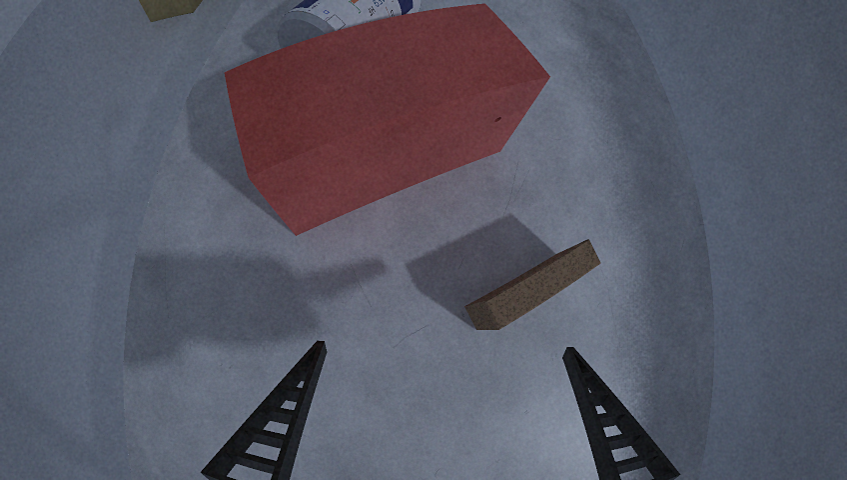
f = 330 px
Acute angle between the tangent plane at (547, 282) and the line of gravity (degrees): 90 deg
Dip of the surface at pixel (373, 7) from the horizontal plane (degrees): 46 deg
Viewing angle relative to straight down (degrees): 17 deg
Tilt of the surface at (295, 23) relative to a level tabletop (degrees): 87 deg
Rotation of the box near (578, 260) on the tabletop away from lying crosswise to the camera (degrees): 27 deg
